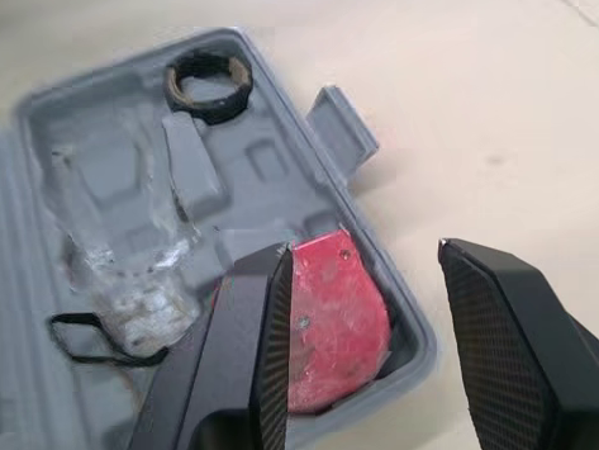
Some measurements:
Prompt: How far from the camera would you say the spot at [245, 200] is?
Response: 21.4 cm

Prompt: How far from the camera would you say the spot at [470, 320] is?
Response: 8.2 cm

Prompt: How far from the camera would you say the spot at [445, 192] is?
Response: 22.3 cm

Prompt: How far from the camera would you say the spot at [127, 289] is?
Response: 20.0 cm

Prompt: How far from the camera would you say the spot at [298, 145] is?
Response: 22.0 cm

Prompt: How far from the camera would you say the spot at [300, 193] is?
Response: 21.3 cm

